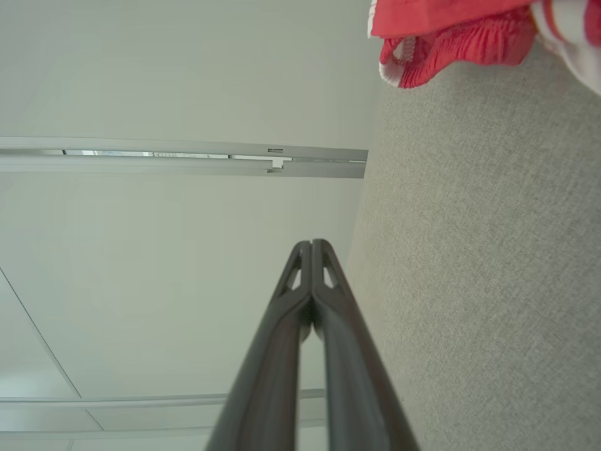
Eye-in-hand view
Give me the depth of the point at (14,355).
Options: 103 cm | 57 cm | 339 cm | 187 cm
103 cm
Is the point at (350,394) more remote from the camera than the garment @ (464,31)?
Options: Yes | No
No
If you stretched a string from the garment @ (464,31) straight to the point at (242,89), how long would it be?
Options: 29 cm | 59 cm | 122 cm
59 cm
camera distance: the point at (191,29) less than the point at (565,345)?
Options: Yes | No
No
